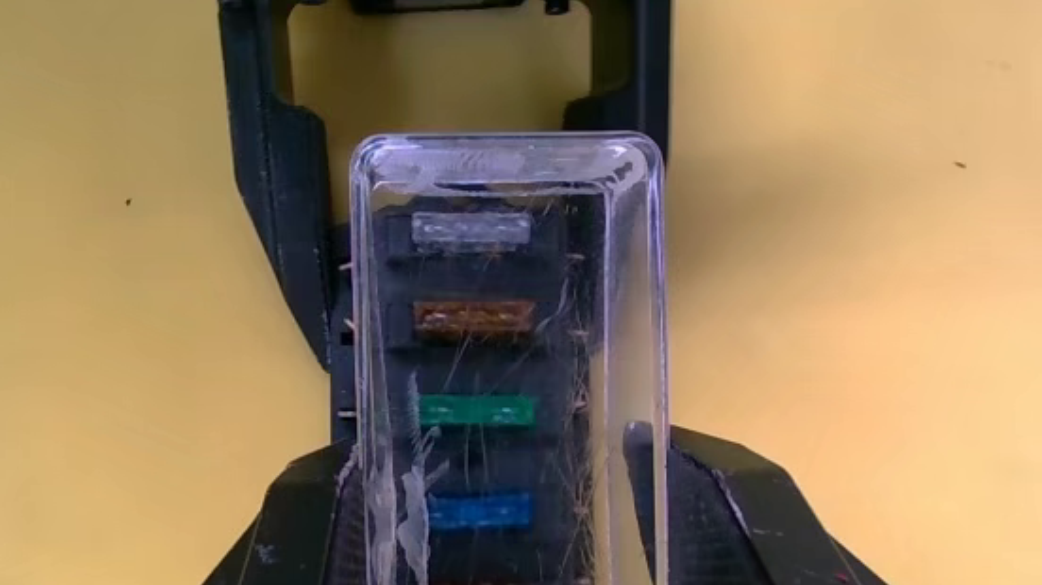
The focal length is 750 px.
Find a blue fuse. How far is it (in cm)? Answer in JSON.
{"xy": [499, 510], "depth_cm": 10.5}
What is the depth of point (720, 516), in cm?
7.2
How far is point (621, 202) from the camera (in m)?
0.10
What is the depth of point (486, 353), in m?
0.10
